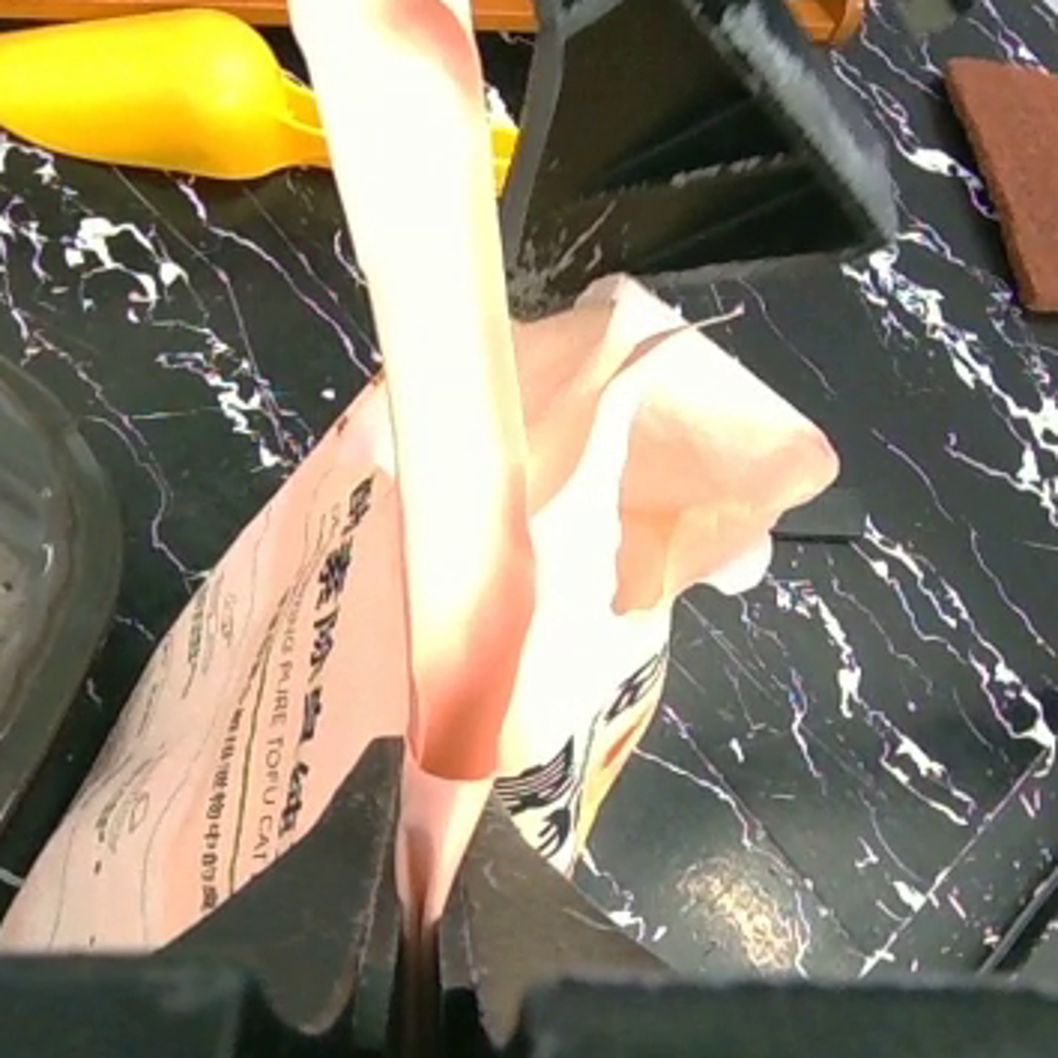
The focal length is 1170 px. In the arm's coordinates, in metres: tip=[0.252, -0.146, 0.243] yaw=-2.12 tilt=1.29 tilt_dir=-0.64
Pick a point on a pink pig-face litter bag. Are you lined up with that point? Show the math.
Pink pig-face litter bag: pixel (461, 578)
Going straight down, the gripper lands at: (419, 768)
Offset right in the image ≈ -0.009 m, after correcting for the viewing angle (in raw pixels, the point is right of the landing spot)
Offset up in the image ≈ 0.006 m
Image right, in the arm's axes = (cos(yaw), sin(yaw)) = (cos(-2.12), sin(-2.12)) = (-0.522, -0.853)
Image up, in the arm's axes = (-sin(yaw), cos(yaw)) = (0.853, -0.522)
Move = offset right × image right + offset up × image up = -0.009 × (-0.522, -0.853) + 0.006 × (0.853, -0.522) = (0.010, 0.005) m
New position = tip + move = (0.252, -0.146) + (0.010, 0.005) = (0.262, -0.141) m
Distance to move = √(0.010² + 0.005²) = 0.011 m
Lined up (within 0.02 m)? 0.011 < 0.02, so yes
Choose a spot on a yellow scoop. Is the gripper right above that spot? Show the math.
Yellow scoop: pixel (180, 91)
Going straight down, the gripper lands at: (419, 768)
Offset right in the image ≈ -0.038 m
Offset up in the image ≈ 0.300 m
Image right, in the arm's axes = (cos(yaw), sin(yaw)) = (cos(-2.12), sin(-2.12)) = (-0.522, -0.853)
Image up, in the arm's axes = (-sin(yaw), cos(yaw)) = (0.853, -0.522)
Move = offset right × image right + offset up × image up = -0.038 × (-0.522, -0.853) + 0.300 × (0.853, -0.522) = (0.276, -0.124) m
New position = tip + move = (0.252, -0.146) + (0.276, -0.124) = (0.528, -0.270) m
Distance to move = √(0.276² + (-0.124)²) = 0.303 m
Lined up (within 0.02 m)? 0.303 ≥ 0.02, so no
